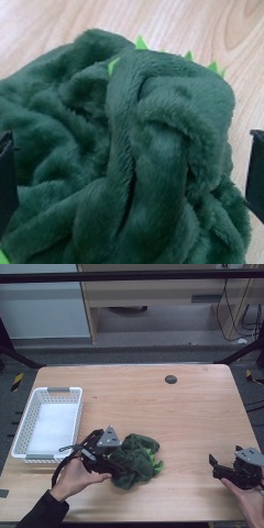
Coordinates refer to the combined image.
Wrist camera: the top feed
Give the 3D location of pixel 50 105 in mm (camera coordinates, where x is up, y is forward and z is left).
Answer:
(14, 178, 44)

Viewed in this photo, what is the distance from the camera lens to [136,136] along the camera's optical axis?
0.319ft

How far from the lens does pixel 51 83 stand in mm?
189

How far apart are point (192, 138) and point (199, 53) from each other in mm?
176

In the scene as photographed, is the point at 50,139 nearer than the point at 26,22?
Yes

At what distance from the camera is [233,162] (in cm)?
21.9

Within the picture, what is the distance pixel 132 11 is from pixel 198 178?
0.205 m

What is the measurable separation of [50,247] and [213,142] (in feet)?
0.245

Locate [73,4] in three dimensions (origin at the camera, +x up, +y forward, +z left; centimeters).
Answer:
(10.5, 27.1, 4.8)

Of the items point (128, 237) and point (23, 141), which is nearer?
point (128, 237)

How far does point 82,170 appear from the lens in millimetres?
161

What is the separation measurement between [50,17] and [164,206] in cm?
21.5

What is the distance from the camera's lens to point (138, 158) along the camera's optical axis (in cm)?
9.6

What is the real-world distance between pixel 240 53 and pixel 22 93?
16.3 centimetres

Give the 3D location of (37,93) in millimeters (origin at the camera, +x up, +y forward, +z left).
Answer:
(22, 184, 53)

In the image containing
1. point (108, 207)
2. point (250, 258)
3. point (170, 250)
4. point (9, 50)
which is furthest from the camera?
point (9, 50)

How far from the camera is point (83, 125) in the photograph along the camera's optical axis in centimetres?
16.8

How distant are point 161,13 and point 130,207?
19.8 cm

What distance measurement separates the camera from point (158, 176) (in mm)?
93

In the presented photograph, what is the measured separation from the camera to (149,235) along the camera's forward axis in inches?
3.73

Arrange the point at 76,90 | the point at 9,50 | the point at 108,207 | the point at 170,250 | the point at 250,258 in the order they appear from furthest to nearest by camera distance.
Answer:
the point at 9,50
the point at 250,258
the point at 76,90
the point at 108,207
the point at 170,250

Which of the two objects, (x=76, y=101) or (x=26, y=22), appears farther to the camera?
(x=26, y=22)

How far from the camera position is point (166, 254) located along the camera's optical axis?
0.315 ft
